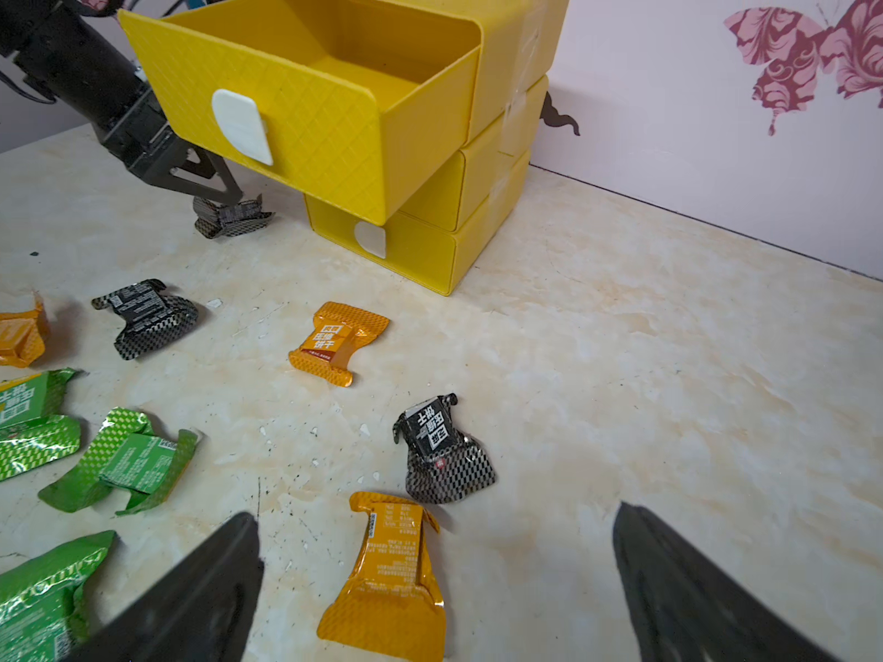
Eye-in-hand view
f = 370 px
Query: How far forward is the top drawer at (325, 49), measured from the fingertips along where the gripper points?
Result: 13.7 inches in the pointing direction.
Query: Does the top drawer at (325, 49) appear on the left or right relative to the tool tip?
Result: Should be left.
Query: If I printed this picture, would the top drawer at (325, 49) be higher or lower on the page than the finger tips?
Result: In the picture, the top drawer at (325, 49) appears higher than the finger tips.
